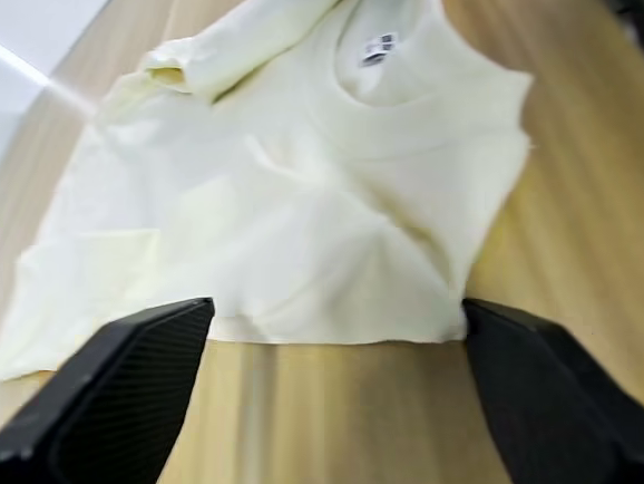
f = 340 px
- Along the viewing direction, how far away is the surface at [485, 278]? Round it. Write numbers in words.
- nine centimetres
- Could you estimate how far the surface at [261, 352] is from the camera? Round it. Write numbers in words.
- thirteen centimetres
- What distance is there between the surface at [189, 303] and the surface at [261, 352]? Round it. Write numbers in words.
- five centimetres
- How far is the surface at [143, 340] to the surface at [485, 278]? Round it. Write numbers in words.
- nine centimetres
- Depth to the surface at [494, 297], please. Round it. Write numbers in words.
- nine centimetres
- Is the surface at [81, 328] out past 30 centimetres from the camera? Yes or no?
- no
- From the camera, how far is the surface at [173, 437]? Round it. Write numbers in words.
- seven centimetres
